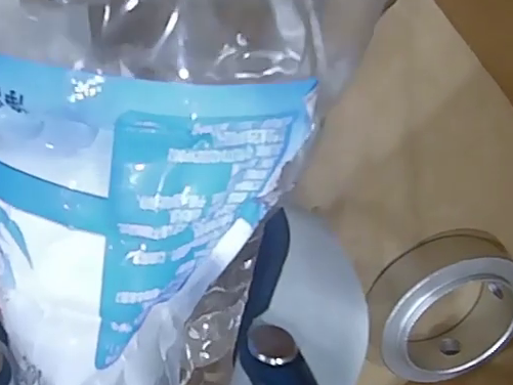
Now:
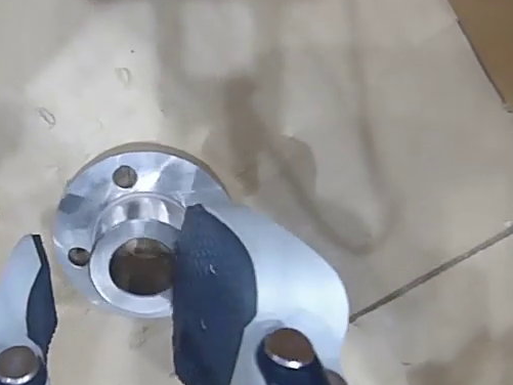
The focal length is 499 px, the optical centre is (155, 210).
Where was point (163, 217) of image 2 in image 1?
out of view
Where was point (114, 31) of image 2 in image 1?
out of view
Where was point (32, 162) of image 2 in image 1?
out of view
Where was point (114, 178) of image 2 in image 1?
out of view
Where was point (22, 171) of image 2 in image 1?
out of view
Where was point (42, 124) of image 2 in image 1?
out of view
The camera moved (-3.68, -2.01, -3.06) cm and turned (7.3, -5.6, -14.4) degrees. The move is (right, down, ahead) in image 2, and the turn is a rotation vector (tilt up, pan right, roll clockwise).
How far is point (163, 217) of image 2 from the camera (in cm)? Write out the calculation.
In image 1: out of view, so can't triangulate
Depth by eye ≈ 14.3 cm
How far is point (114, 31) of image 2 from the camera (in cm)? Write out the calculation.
In image 1: out of view, so can't triangulate
Depth by eye ≈ 13.6 cm
